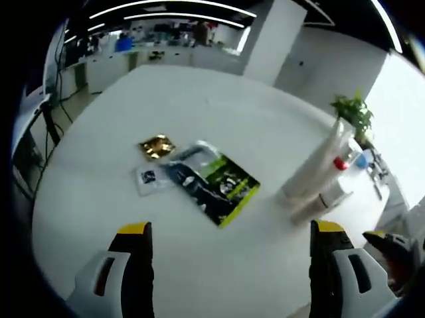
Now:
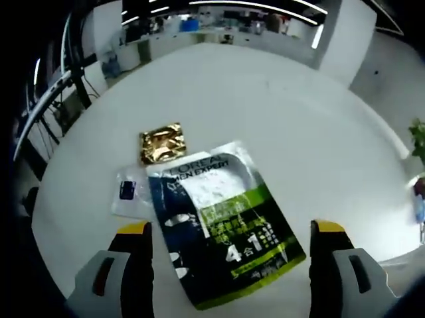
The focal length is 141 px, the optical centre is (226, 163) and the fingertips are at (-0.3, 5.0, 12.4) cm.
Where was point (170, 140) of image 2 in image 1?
[162, 144]
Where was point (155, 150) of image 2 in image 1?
[155, 151]
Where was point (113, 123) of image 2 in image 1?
[104, 140]
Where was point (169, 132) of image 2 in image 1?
[159, 140]
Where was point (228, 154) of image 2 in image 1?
[200, 145]
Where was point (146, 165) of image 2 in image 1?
[154, 160]
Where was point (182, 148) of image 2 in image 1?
[173, 147]
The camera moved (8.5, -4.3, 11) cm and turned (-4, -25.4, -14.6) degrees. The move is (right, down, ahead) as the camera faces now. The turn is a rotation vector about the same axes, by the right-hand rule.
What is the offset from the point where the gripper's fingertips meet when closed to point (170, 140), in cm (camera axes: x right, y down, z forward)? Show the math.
In image 1: (162, 144)
Lens distortion: small
Corrected for the turn = (162, 144) rotated by (4, 25.4, 14.6) degrees = (235, 129)
Parallax in x = 235 − 170 = 65 px
Pixels from centre = 235 − 226 = 9 px
Depth = (focal length × move right − pixels from centre × move ahead) / parallax = (141 × 8.5 − 9 × 11) / 65 = (1198.5 − 99) / 65 = 1099.5 / 65 = 16.9 cm
Right of the camera ≈ -7.2 cm
Down from the camera ≈ -2.9 cm
Offset = (right, down, depth) − fingertips = (-7.2, -2.9, 16.9) − (-0.3, 5.0, 12.4) = (-6.9, -7.9, 4.5) cm
Would the fingertips close on that exact spot? no
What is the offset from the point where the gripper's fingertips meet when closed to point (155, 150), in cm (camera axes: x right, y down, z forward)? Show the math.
In image 1: (155, 151)
Lens distortion: small
Corrected for the turn = (155, 151) rotated by (4, 25.4, 14.6) degrees = (228, 134)
Parallax in x = 228 − 155 = 73 px
Pixels from centre = 228 − 226 = 2 px
Depth = (focal length × move right − pixels from centre × move ahead) / parallax = (141 × 8.5 − 2 × 11) / 73 = (1198.5 − 22) / 73 = 1176.5 / 73 = 16.1 cm
Right of the camera ≈ -8.9 cm
Down from the camera ≈ -1.7 cm
Offset = (right, down, depth) − fingertips = (-8.9, -1.7, 16.1) − (-0.3, 5.0, 12.4) = (-8.6, -6.7, 3.7) cm
Would the fingertips close on that exact spot? no
